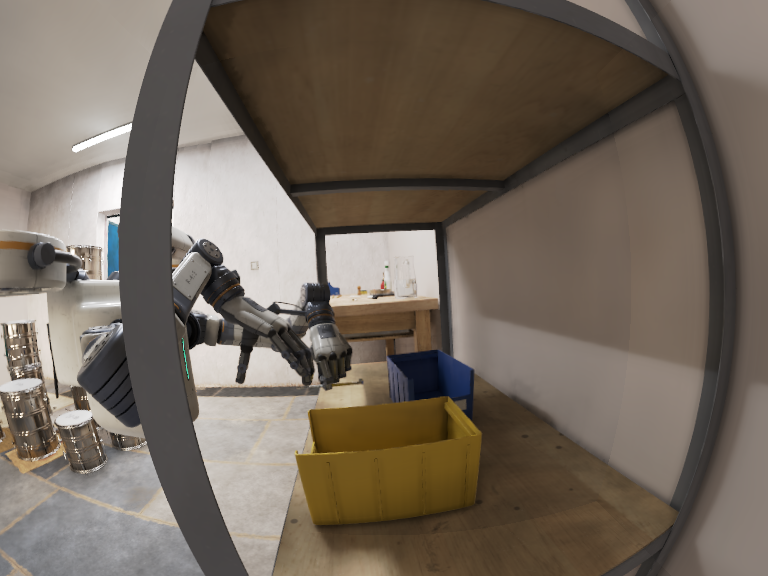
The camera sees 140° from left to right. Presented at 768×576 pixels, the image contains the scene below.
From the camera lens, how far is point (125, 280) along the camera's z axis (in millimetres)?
129

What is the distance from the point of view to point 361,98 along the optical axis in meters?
0.346

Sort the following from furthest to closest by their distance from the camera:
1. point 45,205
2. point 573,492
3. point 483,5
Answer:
point 45,205, point 573,492, point 483,5

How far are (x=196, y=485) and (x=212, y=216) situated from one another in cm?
334.4

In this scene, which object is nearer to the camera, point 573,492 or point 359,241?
point 573,492

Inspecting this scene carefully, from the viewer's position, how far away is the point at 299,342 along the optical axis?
0.471m

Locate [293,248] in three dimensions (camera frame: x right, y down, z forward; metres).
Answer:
(-0.889, -0.388, 2.992)

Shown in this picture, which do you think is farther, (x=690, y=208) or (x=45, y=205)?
(x=45, y=205)

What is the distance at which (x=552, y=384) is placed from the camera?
571 millimetres

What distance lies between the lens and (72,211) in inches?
97.64

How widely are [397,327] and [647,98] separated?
4.323 feet

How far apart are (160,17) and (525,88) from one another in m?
2.199

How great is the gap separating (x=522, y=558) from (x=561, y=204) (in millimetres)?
566

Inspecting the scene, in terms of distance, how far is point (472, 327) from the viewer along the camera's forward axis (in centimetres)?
103.0

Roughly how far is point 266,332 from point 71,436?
6.175ft

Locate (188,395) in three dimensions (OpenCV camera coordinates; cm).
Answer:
(-45.4, 25.0, 60.5)

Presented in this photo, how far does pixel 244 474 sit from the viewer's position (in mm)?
1393

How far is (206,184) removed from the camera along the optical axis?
9.603ft

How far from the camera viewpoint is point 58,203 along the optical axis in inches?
95.97

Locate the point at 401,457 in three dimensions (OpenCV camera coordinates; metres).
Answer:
(0.021, 0.206, 0.344)

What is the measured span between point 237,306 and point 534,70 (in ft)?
1.660

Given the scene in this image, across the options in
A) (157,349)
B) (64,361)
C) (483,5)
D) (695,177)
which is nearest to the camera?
(157,349)

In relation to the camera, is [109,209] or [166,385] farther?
[109,209]
